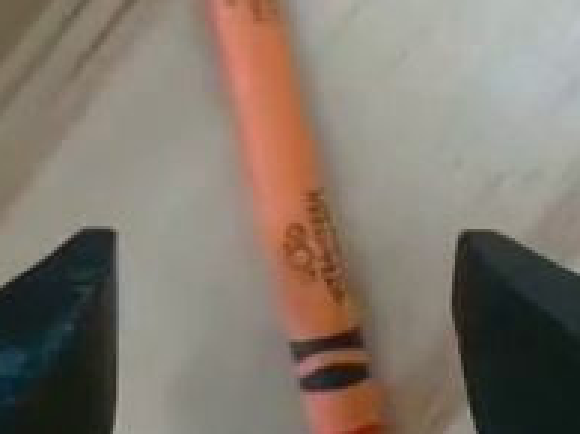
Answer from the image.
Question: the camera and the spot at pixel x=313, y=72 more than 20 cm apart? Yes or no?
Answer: no

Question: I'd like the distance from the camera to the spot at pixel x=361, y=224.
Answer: 12.1 cm

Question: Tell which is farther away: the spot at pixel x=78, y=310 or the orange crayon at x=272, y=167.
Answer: the orange crayon at x=272, y=167

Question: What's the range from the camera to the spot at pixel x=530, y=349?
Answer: 8.8 cm

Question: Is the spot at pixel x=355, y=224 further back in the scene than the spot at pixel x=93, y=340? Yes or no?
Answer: yes

